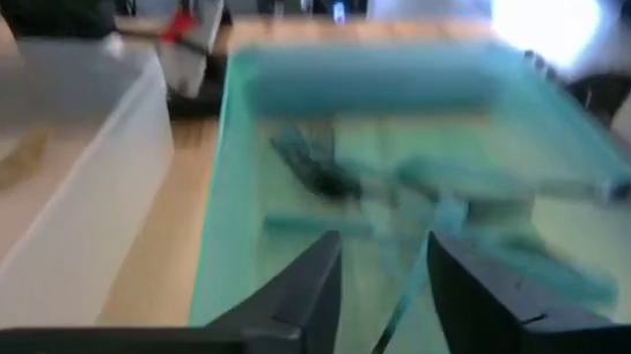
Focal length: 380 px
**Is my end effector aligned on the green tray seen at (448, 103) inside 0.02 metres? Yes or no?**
no

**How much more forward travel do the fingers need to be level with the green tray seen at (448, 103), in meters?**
approx. 0.198 metres

